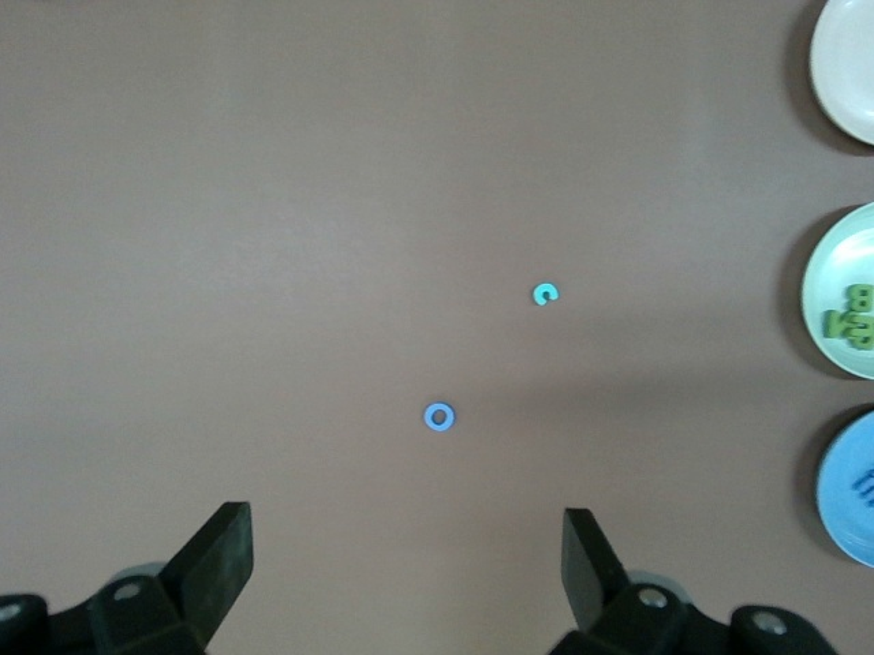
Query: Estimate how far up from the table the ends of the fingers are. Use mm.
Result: 441 mm
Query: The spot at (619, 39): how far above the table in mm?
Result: 0 mm
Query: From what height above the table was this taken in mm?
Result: 599 mm
